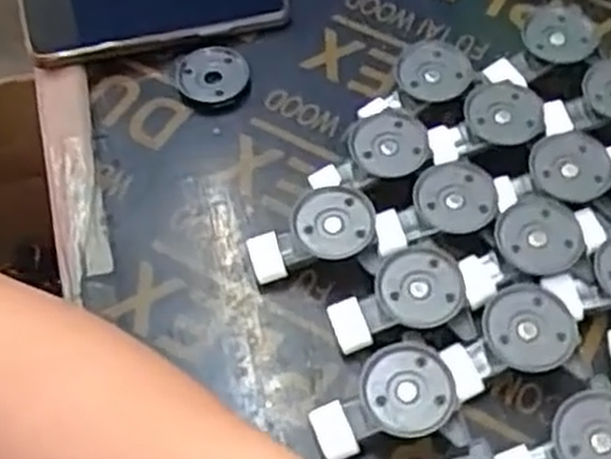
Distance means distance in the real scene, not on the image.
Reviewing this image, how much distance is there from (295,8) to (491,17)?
0.418ft

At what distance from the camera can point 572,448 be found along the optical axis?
38.0 cm

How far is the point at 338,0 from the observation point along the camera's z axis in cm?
55.3

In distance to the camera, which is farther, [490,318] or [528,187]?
[528,187]

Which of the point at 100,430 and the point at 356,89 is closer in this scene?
the point at 100,430

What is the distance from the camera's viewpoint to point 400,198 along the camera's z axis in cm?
45.6

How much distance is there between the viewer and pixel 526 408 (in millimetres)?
416

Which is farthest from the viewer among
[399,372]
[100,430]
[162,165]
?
[162,165]

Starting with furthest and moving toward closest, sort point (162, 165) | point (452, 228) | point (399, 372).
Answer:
point (162, 165) → point (452, 228) → point (399, 372)

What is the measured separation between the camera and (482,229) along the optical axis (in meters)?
0.438

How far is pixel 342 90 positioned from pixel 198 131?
90 millimetres

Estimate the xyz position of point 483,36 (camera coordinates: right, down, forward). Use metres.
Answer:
(0.113, -0.123, 0.542)

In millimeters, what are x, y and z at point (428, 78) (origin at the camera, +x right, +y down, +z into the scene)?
(71, -87, 491)

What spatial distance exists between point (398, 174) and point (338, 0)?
6.08 inches

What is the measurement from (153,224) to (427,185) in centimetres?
14.9

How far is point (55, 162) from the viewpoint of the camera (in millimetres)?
484

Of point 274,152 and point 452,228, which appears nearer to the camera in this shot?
point 452,228

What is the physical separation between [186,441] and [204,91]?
0.245 m

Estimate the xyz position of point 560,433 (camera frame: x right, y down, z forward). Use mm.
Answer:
(113, 91, 384)

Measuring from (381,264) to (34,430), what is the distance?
0.183 metres

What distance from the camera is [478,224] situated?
0.439 metres

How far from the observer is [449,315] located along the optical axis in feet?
1.354

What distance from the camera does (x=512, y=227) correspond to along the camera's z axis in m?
0.435
